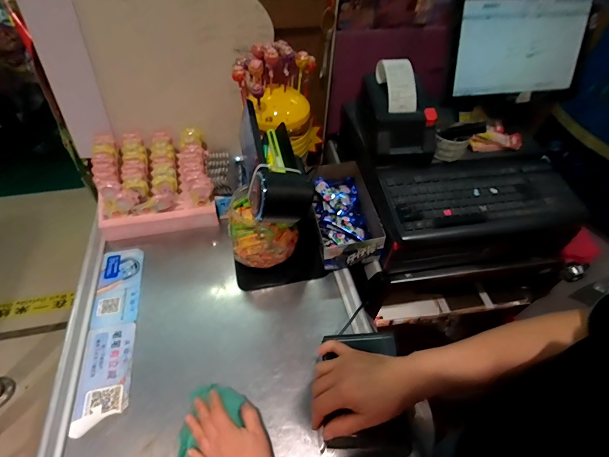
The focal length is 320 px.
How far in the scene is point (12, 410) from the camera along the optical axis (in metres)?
1.174

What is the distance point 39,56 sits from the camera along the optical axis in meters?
0.574

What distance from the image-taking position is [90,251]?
657 millimetres

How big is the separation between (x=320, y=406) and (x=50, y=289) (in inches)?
79.66

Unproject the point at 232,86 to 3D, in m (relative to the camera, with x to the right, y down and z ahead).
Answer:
(-0.149, -0.291, 0.655)

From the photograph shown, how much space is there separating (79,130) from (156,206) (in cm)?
22.5

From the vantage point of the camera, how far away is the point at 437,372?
357mm

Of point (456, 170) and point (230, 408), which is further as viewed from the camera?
point (456, 170)

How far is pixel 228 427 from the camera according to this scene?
17.28 inches

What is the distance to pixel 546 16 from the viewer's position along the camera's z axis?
56.9cm

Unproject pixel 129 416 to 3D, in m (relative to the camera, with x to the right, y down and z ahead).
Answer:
(-0.269, 0.290, 0.491)

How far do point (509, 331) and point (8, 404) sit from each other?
5.377 ft

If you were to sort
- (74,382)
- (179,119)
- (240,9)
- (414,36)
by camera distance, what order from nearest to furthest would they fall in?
(74,382), (240,9), (179,119), (414,36)

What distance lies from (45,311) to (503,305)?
1772mm

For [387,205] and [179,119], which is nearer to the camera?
[387,205]

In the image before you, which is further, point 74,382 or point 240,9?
point 240,9

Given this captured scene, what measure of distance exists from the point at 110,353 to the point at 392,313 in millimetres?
623

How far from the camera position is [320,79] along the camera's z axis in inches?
28.86

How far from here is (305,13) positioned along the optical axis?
0.644 m

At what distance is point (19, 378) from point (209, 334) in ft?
4.032

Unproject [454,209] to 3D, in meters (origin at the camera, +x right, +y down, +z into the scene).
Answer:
(0.283, -0.035, 0.602)

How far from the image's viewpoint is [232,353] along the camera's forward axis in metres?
0.554

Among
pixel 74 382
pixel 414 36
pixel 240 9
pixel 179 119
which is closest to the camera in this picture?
pixel 74 382
